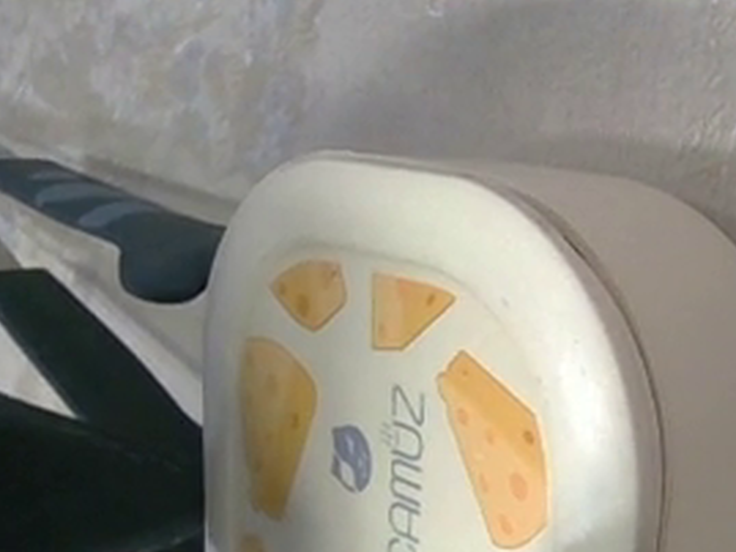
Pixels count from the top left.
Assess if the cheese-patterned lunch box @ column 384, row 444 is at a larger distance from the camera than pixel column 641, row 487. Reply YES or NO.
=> YES.
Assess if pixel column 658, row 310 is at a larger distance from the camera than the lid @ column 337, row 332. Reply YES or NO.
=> NO.
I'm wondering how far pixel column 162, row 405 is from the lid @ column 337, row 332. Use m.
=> 0.120 meters.
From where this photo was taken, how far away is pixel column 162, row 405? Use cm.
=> 28.7 centimeters.
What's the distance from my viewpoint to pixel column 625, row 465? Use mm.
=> 135 millimeters.
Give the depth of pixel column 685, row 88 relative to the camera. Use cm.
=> 19.2 centimeters.
